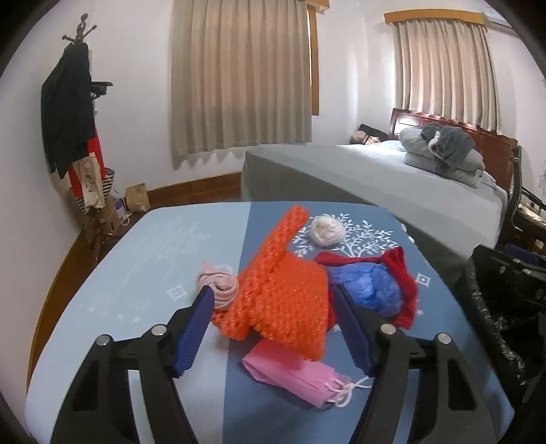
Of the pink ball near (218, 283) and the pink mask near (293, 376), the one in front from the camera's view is the pink mask.
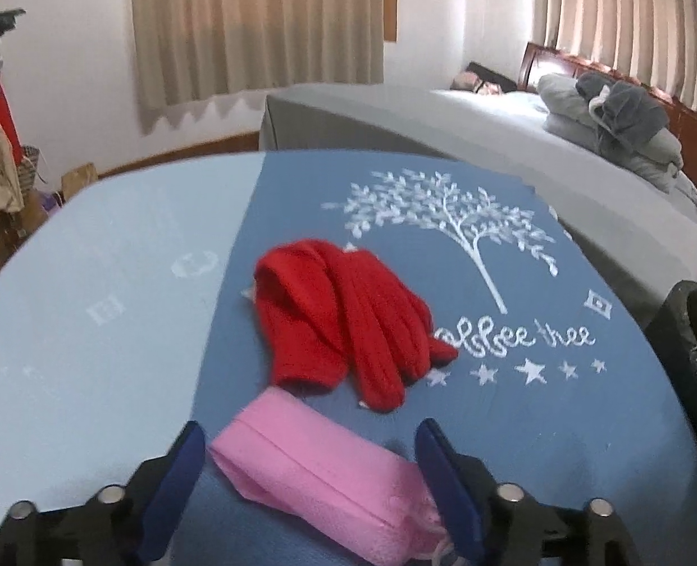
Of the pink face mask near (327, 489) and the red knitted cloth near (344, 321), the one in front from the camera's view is the pink face mask.
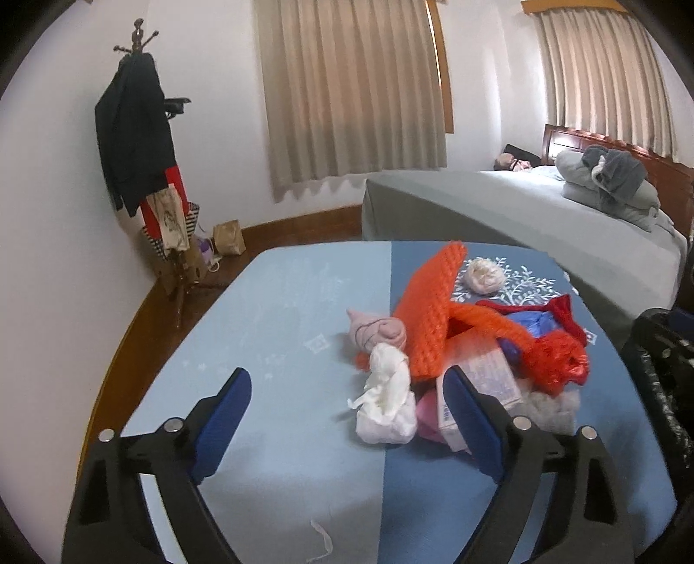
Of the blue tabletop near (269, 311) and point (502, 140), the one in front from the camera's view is the blue tabletop near (269, 311).
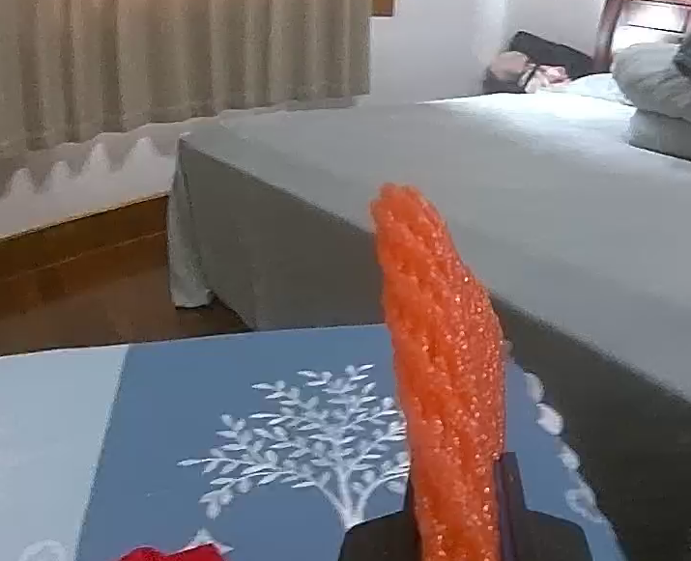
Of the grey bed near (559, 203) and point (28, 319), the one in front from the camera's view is the grey bed near (559, 203).
